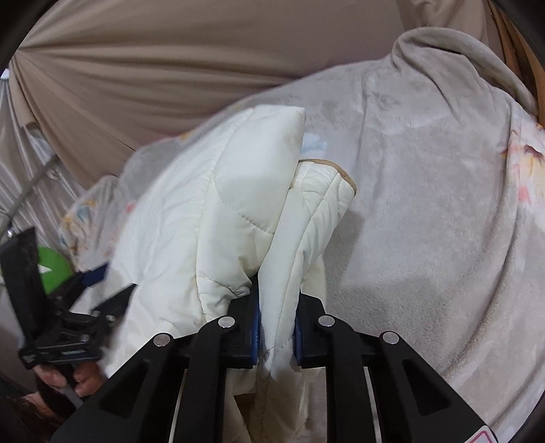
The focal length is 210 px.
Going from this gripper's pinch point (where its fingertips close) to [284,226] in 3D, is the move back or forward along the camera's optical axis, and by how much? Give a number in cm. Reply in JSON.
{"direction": "back", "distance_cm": 2.2}

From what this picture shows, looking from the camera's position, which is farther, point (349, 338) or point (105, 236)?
point (105, 236)

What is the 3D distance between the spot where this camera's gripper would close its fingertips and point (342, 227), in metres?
0.102

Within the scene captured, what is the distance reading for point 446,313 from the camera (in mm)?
109

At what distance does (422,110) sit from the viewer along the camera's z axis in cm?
22.6

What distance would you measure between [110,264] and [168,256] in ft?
0.461

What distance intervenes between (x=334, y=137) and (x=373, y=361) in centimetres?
29.1

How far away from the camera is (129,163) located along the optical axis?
2.043 feet

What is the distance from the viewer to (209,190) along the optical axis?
0.119 m

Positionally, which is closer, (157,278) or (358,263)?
(157,278)

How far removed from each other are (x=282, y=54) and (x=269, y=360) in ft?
1.804

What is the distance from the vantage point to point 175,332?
94 millimetres

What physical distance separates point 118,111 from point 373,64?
2.452 feet

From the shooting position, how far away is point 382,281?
15.2cm

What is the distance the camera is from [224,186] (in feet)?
0.368

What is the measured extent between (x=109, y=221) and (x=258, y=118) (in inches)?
28.76

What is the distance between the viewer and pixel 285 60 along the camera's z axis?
0.386 meters

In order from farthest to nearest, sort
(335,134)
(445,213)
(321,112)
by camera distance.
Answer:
(321,112) → (335,134) → (445,213)

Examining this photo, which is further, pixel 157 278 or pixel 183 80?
pixel 183 80

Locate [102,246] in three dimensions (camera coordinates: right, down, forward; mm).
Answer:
(-560, 57, 516)

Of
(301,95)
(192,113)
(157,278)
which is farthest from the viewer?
(192,113)

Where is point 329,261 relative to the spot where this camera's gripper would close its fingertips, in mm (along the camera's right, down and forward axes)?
(48, -7, 55)

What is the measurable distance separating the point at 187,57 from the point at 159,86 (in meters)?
0.125

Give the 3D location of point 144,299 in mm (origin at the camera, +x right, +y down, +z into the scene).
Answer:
(-89, 48, 119)

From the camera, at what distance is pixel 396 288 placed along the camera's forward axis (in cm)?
14.3

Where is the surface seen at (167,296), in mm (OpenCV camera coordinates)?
(-61, 39, 106)

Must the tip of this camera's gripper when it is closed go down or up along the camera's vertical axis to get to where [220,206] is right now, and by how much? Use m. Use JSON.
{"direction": "up", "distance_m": 0.048}
